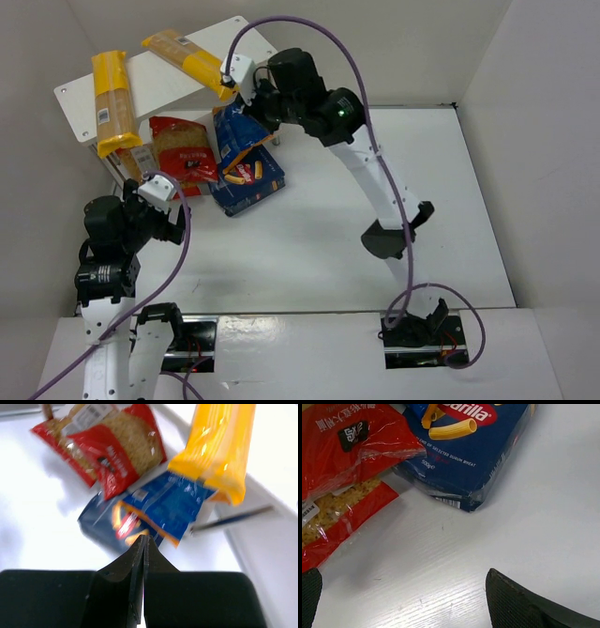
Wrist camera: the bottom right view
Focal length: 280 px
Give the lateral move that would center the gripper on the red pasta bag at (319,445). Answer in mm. Left by 92 mm
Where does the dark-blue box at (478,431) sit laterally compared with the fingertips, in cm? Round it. Right by 9 cm
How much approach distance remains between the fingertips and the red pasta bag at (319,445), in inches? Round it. Around 7 in
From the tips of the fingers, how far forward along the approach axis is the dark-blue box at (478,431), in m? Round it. Around 0.24 m
